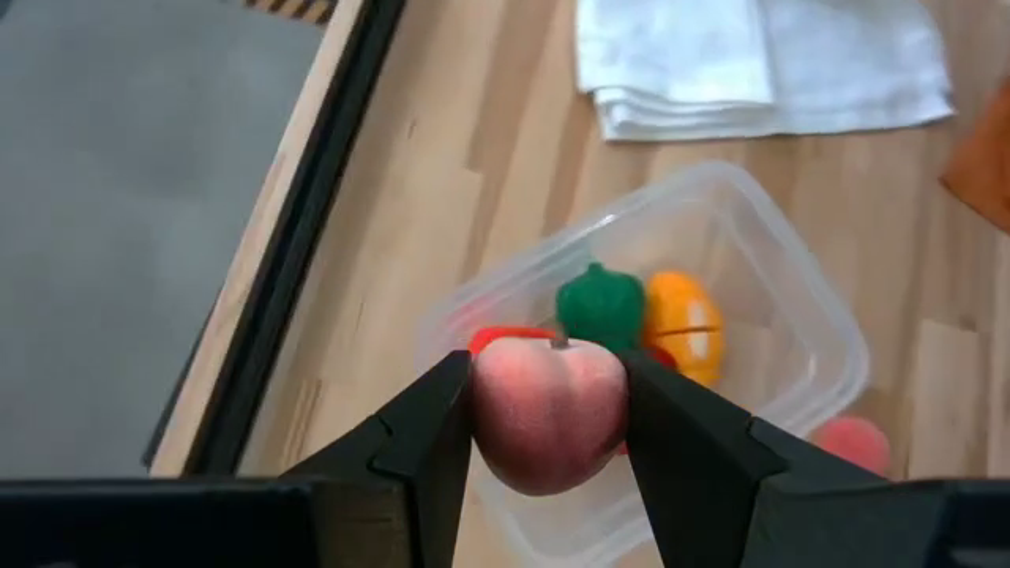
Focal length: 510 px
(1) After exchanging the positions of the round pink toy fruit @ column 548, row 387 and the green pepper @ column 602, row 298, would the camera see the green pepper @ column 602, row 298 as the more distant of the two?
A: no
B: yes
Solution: A
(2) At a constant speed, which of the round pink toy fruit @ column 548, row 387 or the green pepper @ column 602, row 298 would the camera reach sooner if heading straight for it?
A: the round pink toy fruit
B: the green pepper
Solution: A
